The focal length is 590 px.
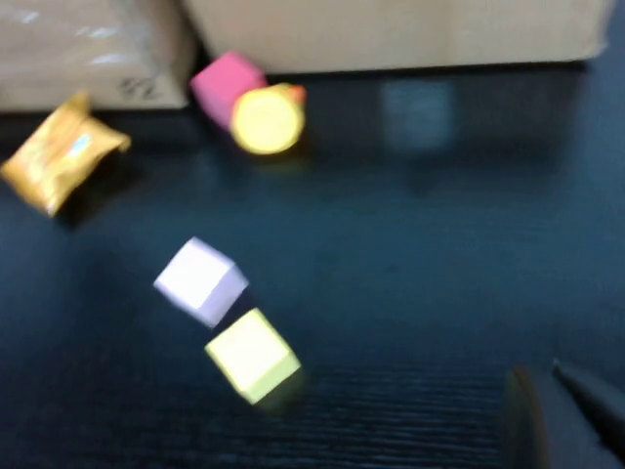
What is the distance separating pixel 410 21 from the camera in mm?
403

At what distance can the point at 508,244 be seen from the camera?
0.375 metres

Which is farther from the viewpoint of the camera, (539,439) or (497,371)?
(497,371)

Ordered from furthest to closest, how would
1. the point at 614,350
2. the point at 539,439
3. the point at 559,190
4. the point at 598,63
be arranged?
the point at 598,63
the point at 559,190
the point at 614,350
the point at 539,439

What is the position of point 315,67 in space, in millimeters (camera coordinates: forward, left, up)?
(454, -4, 138)

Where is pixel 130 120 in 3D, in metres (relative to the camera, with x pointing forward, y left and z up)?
(0.466, 0.141, 0.100)

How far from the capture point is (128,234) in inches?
16.44

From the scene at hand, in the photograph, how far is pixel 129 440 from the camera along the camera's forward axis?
1.161 ft

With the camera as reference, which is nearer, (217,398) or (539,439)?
(539,439)

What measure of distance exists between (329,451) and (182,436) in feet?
0.288

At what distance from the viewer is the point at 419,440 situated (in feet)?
1.087

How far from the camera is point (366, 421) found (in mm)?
340

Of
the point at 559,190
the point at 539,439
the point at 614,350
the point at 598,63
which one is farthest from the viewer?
the point at 598,63

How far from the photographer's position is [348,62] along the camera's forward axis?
0.445 m

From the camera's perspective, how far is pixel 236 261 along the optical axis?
15.62 inches

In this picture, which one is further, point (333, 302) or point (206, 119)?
point (206, 119)

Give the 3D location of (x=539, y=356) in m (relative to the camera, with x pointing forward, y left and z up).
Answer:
(0.343, -0.131, -0.062)

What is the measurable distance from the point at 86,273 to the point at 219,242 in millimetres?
93

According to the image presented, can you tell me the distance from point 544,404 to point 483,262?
285 millimetres

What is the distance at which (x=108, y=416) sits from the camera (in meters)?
0.362

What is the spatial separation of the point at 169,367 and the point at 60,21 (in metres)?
0.237

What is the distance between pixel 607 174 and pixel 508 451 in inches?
12.83

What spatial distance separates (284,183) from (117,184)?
126 millimetres
